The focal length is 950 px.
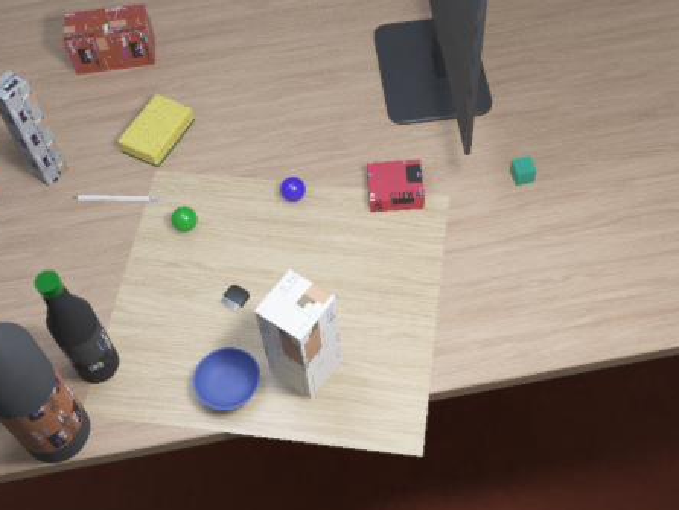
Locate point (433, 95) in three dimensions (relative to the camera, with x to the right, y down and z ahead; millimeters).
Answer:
(152, -259, 1534)

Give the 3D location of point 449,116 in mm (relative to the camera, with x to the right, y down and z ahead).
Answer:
(176, -221, 1511)

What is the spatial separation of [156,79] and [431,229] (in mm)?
545

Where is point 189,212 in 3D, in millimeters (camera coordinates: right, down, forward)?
(-222, -63, 1405)

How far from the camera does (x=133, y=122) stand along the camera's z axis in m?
1.51

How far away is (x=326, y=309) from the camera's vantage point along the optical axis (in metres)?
1.15

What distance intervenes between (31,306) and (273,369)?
37.7cm

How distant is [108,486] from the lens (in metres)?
2.04

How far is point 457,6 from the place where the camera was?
1.22 meters

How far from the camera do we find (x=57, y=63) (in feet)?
5.33

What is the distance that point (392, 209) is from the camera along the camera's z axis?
142.8 cm

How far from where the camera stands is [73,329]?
1.18 m

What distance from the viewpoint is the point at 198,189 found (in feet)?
4.83

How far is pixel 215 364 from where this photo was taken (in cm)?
130.3
